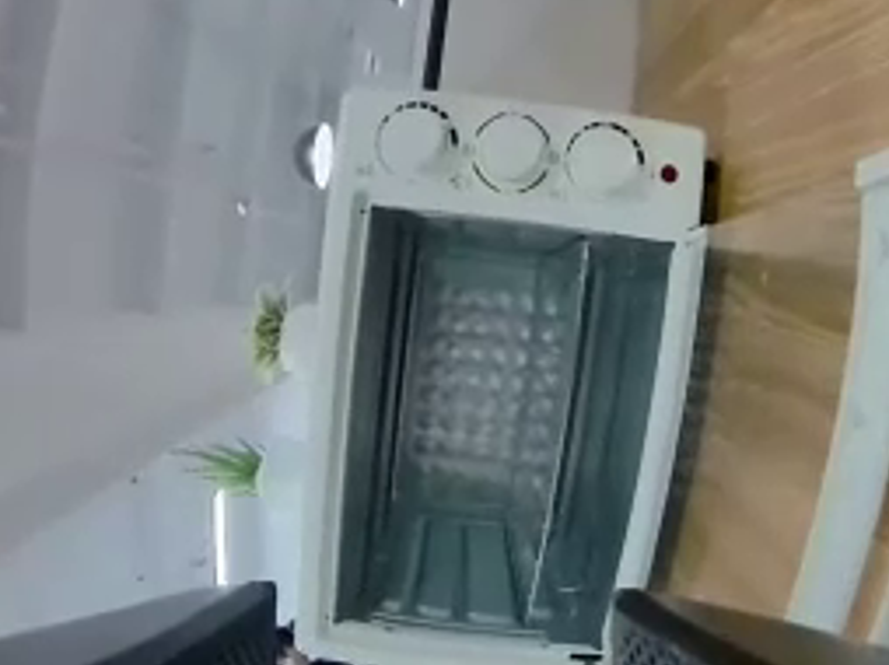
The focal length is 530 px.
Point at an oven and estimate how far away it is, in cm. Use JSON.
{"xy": [435, 390], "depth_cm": 58.2}
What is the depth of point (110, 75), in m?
3.080
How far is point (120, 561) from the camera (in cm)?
394.1
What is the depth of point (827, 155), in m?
0.223
